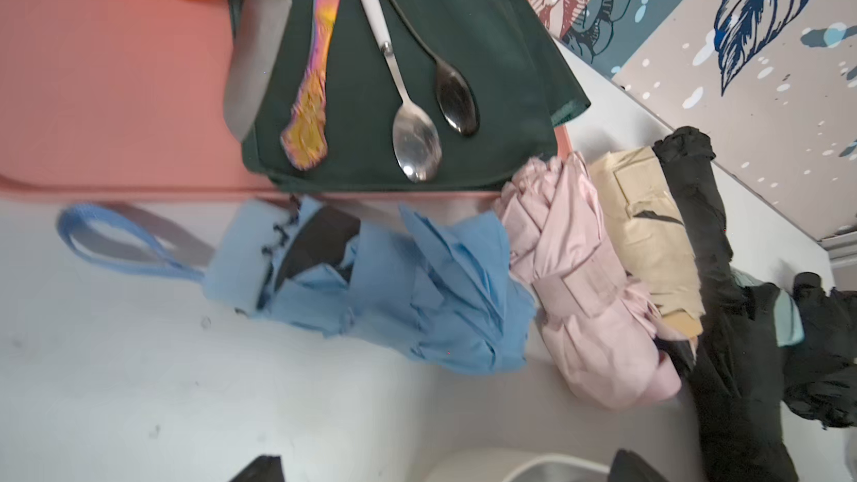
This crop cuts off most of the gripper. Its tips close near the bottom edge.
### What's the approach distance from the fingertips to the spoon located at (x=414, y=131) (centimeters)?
Roughly 19.9 cm

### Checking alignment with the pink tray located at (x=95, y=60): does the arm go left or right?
Left

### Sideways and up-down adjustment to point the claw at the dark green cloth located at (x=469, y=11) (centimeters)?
Right by 1.8 cm, up by 13.9 cm

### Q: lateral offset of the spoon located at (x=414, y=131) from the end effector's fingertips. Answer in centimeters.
Left by 2.4 cm

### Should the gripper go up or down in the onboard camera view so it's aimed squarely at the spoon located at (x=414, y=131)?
Up

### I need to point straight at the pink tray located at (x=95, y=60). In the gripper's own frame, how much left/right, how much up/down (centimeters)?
Left by 18.0 cm, up by 9.8 cm

